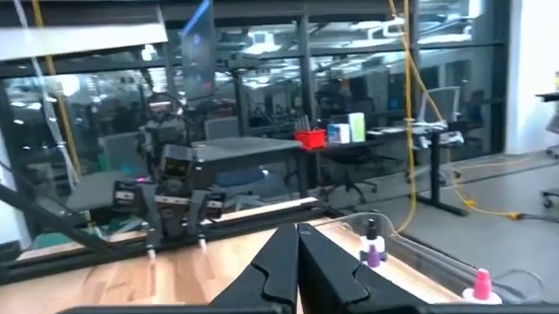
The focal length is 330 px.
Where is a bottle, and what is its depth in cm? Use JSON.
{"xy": [479, 295], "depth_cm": 27.5}
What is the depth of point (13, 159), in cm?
339.9
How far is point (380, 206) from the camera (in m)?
3.451
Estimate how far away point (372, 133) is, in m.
2.826
